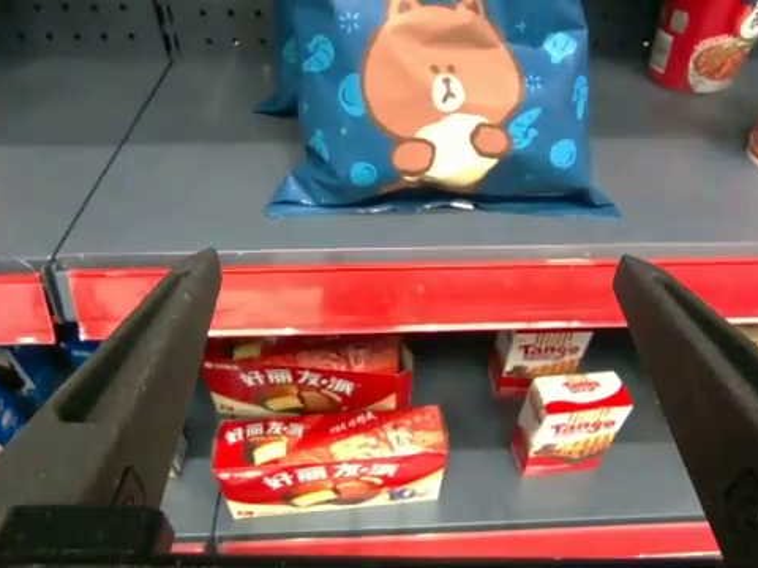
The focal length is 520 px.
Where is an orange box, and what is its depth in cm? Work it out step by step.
Location: (318, 463)
Endpoints: (214, 471), (445, 454)
Apparent size = √((445 - 214)² + (471 - 454)²) = 232 px
Real size ≈ 24.4 cm
Depth = focal length × real size / apparent size = 520 × 24.4 / 232 = 54.7 cm
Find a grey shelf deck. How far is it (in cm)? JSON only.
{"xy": [637, 489], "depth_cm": 63.1}
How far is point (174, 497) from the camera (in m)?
0.613
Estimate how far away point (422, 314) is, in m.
0.314
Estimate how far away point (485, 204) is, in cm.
33.3
